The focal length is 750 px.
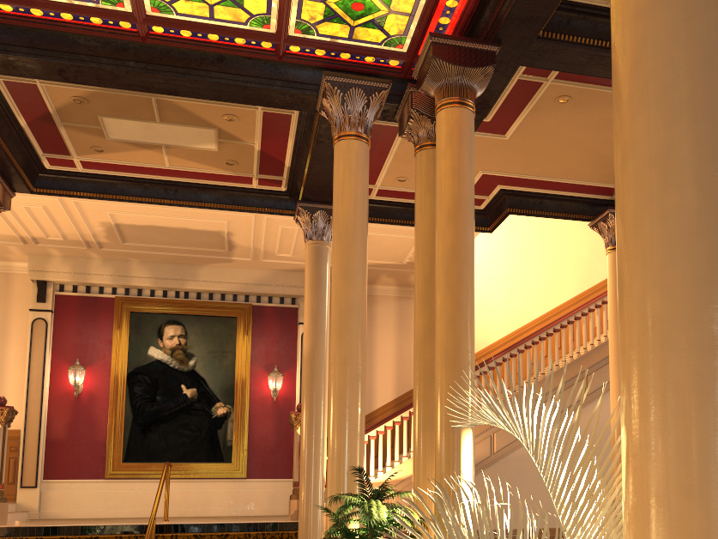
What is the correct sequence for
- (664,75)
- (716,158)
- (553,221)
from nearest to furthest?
(716,158) < (664,75) < (553,221)

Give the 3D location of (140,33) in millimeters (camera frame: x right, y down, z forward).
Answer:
(-2013, -2107, 7652)

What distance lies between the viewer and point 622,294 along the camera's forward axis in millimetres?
1627

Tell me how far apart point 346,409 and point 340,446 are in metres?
0.35

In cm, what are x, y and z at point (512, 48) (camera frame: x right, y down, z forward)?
(138, -197, 714)

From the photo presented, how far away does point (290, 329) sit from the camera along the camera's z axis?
1528 cm

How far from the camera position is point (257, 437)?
47.7 feet

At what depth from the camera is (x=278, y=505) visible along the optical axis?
46.6ft

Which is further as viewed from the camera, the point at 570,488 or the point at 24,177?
the point at 24,177

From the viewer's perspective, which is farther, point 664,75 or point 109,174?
point 109,174

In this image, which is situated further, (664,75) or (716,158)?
(664,75)

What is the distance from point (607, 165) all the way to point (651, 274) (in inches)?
354

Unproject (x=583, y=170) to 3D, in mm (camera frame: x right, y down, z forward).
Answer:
(3002, -1326, 10179)

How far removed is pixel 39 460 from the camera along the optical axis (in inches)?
542

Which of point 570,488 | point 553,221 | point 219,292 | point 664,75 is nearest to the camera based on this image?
point 664,75

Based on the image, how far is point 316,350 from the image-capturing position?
402 inches

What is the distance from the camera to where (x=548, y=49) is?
7.12 m

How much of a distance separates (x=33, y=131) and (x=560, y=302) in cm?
1110

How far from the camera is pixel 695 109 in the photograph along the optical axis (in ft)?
5.17

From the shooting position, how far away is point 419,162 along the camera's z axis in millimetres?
7801

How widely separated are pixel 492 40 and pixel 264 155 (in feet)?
12.9

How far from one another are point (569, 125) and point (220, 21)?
4080 millimetres

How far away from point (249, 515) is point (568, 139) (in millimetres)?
9089
